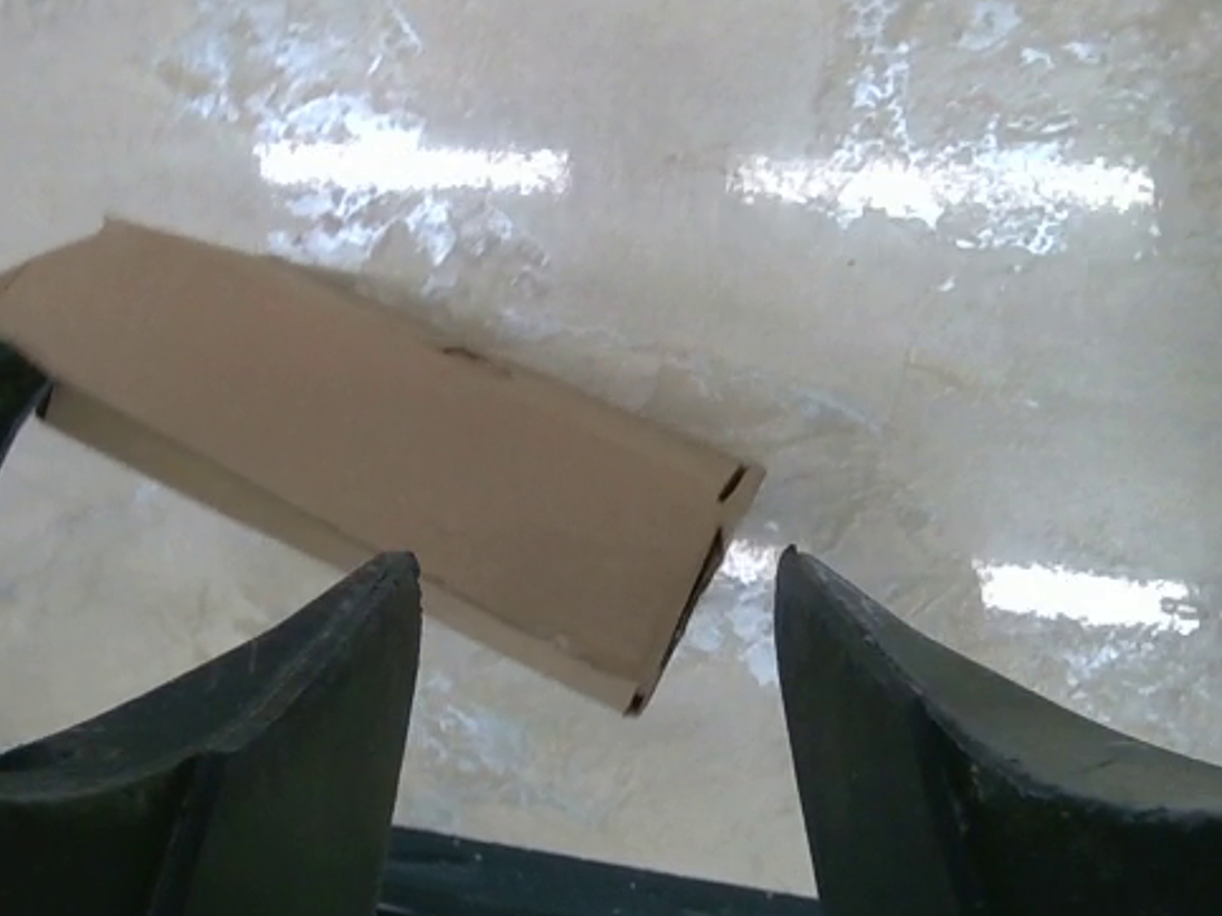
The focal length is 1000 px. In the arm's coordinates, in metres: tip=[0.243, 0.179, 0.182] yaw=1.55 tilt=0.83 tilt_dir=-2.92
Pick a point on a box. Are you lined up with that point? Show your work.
Box: pixel (567, 525)
Where the gripper would land if it went straight down: (690, 502)
Offset right in the picture ~ -0.025 m
Offset up in the picture ~ -0.005 m
Picture right, in the arm's axes = (cos(yaw), sin(yaw)) = (cos(1.55), sin(1.55)) = (0.021, 1.000)
Picture up, in the arm's axes = (-sin(yaw), cos(yaw)) = (-1.000, 0.021)
Move = offset right * picture right + offset up * picture up = -0.025 * (0.021, 1.000) + (-0.005) * (-1.000, 0.021) = (0.004, -0.025) m
Goal = tip + move = (0.243, 0.179) + (0.004, -0.025) = (0.247, 0.154) m
Length of the move = sqrt(0.004**2 + (-0.025)**2) = 0.025 m
Lined up (within 0.02 m)? 0.025 >= 0.02, so no
